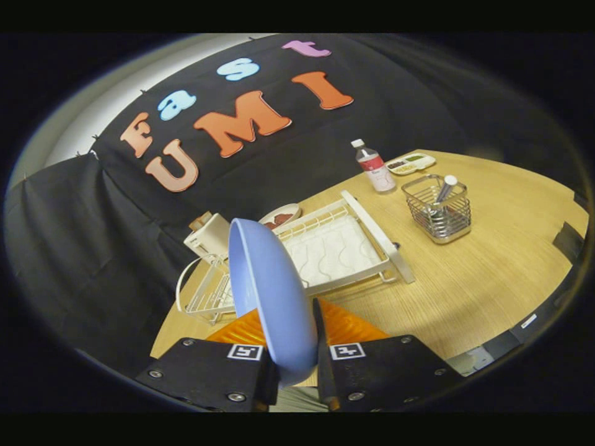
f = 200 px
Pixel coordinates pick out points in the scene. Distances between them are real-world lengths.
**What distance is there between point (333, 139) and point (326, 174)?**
6.9 in.

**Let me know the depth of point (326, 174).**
32.9 in.

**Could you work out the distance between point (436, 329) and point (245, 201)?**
34.6 in.

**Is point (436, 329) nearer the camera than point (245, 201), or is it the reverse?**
Point (436, 329).

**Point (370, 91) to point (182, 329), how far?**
45.9 in.

